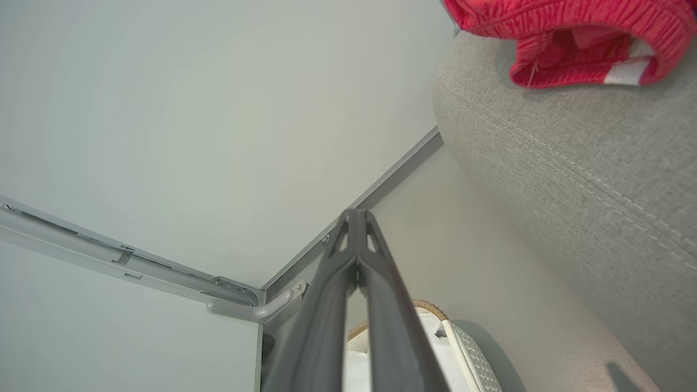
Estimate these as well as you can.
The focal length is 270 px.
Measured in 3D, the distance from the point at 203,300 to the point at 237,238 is nineteen centimetres.
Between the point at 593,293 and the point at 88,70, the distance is seventy-nine centimetres.
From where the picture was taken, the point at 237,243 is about eighty centimetres away.
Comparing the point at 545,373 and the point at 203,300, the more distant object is the point at 203,300.
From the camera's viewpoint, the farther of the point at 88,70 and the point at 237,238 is the point at 237,238.
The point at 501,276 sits forty-seven centimetres from the camera.
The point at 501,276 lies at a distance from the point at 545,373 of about fifteen centimetres.
